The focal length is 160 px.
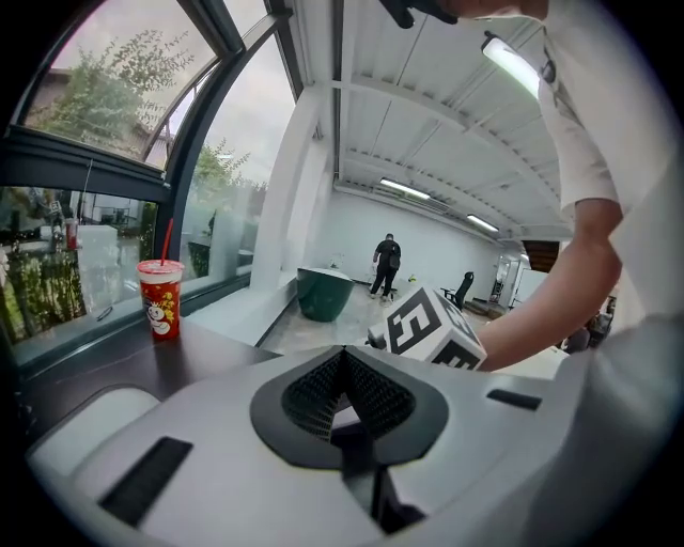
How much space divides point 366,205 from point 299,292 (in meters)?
3.385

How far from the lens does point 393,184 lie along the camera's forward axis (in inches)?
132.13

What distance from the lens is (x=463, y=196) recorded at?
10.830ft

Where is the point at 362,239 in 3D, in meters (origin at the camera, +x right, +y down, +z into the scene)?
(0.549, -0.880, 4.488)

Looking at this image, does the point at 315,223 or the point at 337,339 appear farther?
the point at 315,223

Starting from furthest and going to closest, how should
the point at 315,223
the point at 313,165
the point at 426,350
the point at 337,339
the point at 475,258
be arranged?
1. the point at 475,258
2. the point at 315,223
3. the point at 313,165
4. the point at 337,339
5. the point at 426,350

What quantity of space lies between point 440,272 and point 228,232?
17.766 ft

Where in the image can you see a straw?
(166,241)

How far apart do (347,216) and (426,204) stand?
7.599ft

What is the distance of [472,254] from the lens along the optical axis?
461.4cm

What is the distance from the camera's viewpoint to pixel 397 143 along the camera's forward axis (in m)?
2.305

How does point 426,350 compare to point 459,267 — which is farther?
point 459,267

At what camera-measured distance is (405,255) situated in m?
4.614

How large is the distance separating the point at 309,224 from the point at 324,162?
1.003 meters

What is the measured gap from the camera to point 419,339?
104 millimetres

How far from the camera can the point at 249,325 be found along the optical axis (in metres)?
1.041

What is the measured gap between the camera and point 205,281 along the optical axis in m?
1.058

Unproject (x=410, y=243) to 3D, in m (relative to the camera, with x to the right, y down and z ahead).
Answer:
(2.014, -0.832, 4.565)
